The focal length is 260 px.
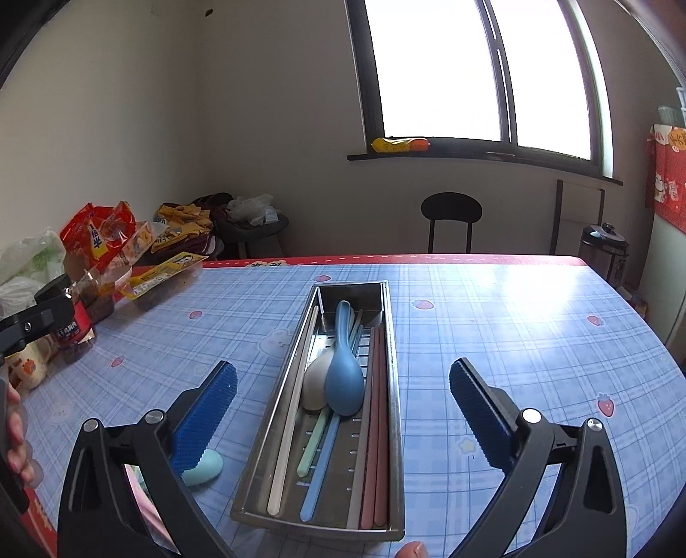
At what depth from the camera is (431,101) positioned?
986 millimetres

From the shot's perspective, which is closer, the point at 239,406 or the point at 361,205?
the point at 239,406

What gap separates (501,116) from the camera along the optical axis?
36.38 inches

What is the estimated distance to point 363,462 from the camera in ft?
0.530

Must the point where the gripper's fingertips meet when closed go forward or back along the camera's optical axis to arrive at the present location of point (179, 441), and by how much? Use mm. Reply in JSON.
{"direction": "back", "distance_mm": 71}

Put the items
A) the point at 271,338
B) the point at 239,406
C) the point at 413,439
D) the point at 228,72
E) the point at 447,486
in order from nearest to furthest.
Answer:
the point at 447,486
the point at 413,439
the point at 239,406
the point at 271,338
the point at 228,72

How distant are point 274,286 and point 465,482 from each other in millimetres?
400

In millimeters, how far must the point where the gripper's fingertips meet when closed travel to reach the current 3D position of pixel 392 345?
104

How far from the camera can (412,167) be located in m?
1.050

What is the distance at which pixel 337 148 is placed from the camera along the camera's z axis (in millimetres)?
1082

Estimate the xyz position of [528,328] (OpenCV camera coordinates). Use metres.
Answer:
(0.232, 0.053, 0.265)

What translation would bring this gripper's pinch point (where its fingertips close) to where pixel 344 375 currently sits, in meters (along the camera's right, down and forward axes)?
(0.001, 0.041, 0.089)

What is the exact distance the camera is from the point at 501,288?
0.354 meters

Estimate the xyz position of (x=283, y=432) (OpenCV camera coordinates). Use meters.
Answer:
(-0.043, 0.109, 0.172)

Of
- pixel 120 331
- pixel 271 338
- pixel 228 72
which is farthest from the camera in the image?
pixel 228 72

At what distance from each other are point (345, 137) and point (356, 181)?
212mm

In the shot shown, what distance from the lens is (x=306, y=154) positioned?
1116 millimetres

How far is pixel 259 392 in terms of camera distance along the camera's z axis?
0.239 m

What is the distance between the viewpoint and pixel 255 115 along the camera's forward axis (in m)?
1.058

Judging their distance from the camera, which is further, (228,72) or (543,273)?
(228,72)

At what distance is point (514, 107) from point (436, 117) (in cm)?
43.8

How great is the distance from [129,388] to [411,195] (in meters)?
1.177

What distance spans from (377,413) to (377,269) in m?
0.295

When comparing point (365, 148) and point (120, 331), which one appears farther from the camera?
point (365, 148)

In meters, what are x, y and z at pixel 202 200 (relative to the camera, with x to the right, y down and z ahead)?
(-0.646, -0.394, 1.063)

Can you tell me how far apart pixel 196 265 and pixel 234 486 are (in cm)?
46.2

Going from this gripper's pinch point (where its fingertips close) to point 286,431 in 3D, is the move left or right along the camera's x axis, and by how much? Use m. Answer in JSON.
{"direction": "left", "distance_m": 0.043}
